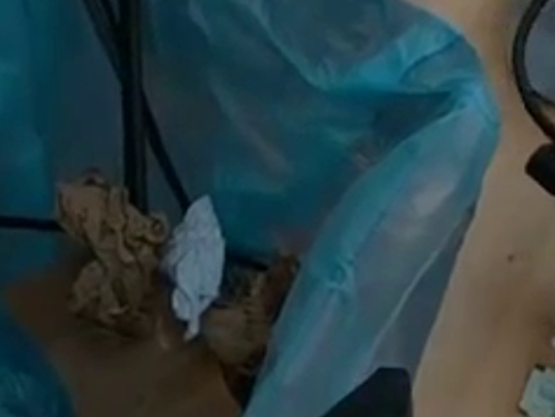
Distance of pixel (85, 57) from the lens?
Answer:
I'd say 345 mm.
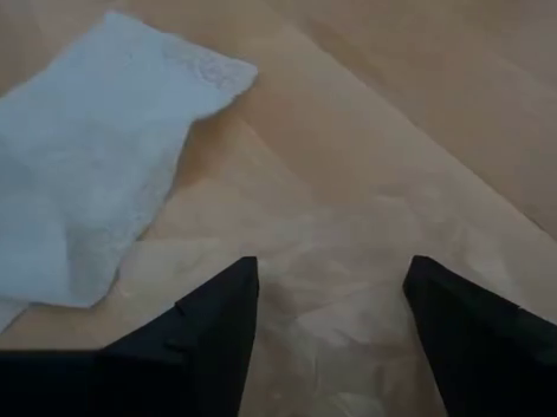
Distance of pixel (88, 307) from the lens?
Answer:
I'd say 123 mm.
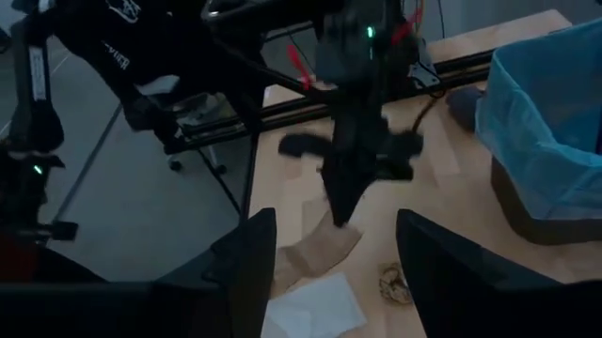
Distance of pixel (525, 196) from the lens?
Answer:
I'd say 322 mm.
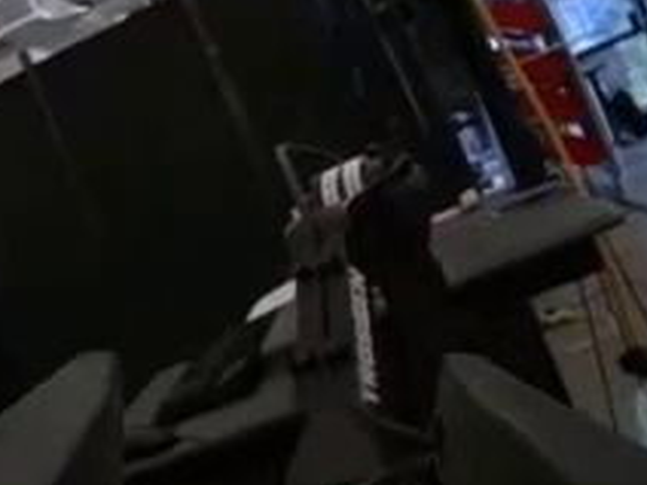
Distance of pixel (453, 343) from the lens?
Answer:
I'd say 728 mm.
